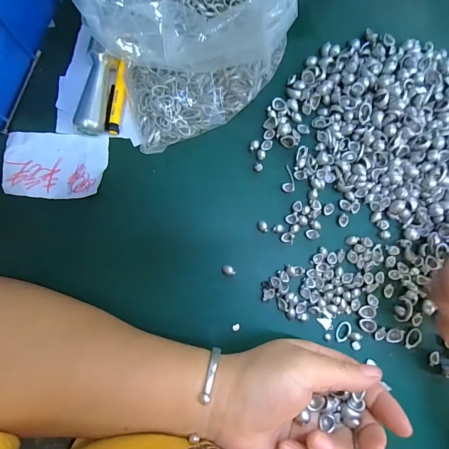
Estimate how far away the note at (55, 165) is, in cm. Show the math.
Edge pixels: (2, 162), (106, 169)
Physical size: about 8.0 cm
Size in the image = sqrt((106 - 2)^2 + (169 - 162)^2) = 104 px
Focal length: about 310 px
Distance = focal length * physical size / size in the image = 310 * 8.0 / 104 = 23.8 cm
